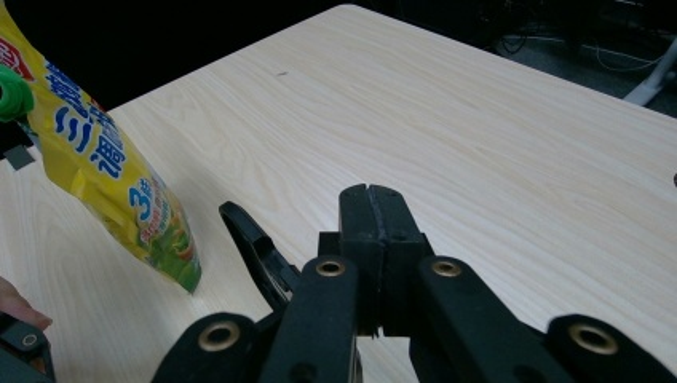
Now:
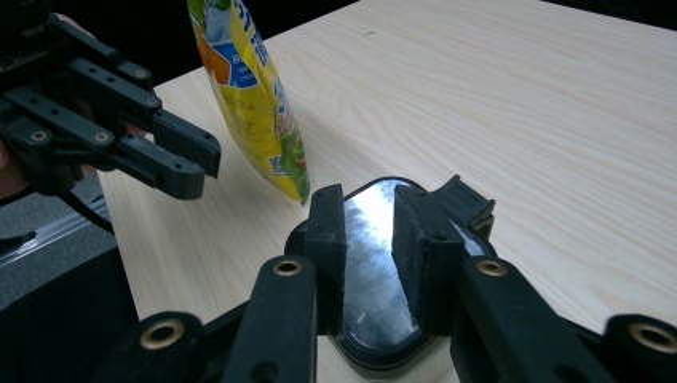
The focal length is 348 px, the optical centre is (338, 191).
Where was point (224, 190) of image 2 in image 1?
[109, 278]
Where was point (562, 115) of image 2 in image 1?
[457, 176]
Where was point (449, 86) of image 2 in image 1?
[353, 142]
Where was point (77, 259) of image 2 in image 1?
out of view
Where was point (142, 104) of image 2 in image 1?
moved
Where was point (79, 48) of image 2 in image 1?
moved
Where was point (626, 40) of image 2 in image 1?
[521, 88]
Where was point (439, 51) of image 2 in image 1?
[349, 98]
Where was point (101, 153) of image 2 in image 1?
moved
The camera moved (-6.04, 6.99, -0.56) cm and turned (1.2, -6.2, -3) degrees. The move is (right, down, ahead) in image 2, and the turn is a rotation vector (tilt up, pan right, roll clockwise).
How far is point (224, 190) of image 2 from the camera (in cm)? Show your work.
Same point in image 1: (109, 278)
Lens distortion: small
With the camera's turn undone = (109, 278) rotated by (-1.2, 6.2, 3) degrees = (155, 270)
Shift in y = 270 − 190 = 80 px
Pixels from centre = 270 − 191 = 79 px
Depth = (focal length × move down − pixels from centre × move ahead) ÷ shift = (348 × 6.99 − 79 × (-0.56)) ÷ 80 = (2432.52 − (-44.24)) ÷ 80 = 2476.76 ÷ 80 = 31.0 cm
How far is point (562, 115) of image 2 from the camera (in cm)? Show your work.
Same point in image 1: (457, 176)
Lens distortion: small
With the camera's turn undone = (457, 176) rotated by (-1.2, 6.2, 3) degrees = (501, 190)
Shift in y = 190 − 115 = 75 px
Pixels from centre = 190 − 191 = -1 px
Depth = (focal length × move down − pixels from centre × move ahead) ÷ shift = (348 × 6.99 − (-1) × (-0.56)) ÷ 75 = (2432.52 − 0.56) ÷ 75 = 2431.96 ÷ 75 = 32.4 cm
